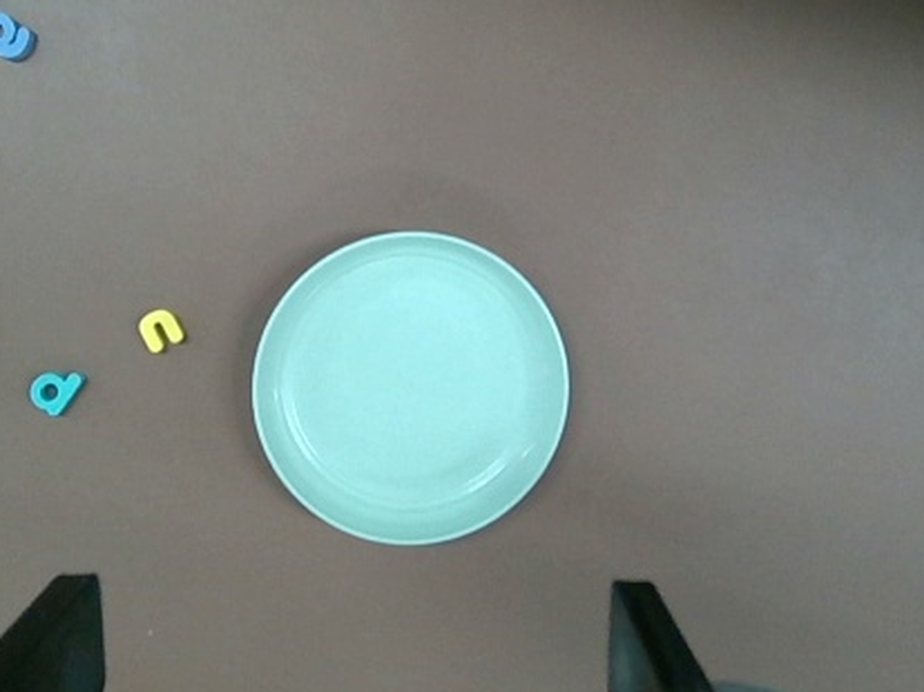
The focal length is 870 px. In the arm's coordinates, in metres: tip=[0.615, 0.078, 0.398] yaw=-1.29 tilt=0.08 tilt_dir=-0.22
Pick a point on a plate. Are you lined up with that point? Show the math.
Plate: at (411, 364)
Spot straight below the gripper: (373, 351)
Gap right in the picture ~ 0.024 m
Gap up in the picture ~ -0.009 m
Picture right, in the arm's axes = (cos(yaw), sin(yaw)) = (cos(-1.29), sin(-1.29)) = (0.277, -0.961)
Picture up, in the arm's axes = (-sin(yaw), cos(yaw)) = (0.961, 0.277)
Move = gap right * picture right + gap up * picture up = 0.024 * (0.277, -0.961) + (-0.009) * (0.961, 0.277) = (-0.002, -0.026) m
New position = tip + move = (0.615, 0.078) + (-0.002, -0.026) = (0.613, 0.052) m
Length of the move = sqrt((-0.002)**2 + (-0.026)**2) = 0.026 m
Lined up (within 0.02 m)? 0.026 >= 0.02, so no
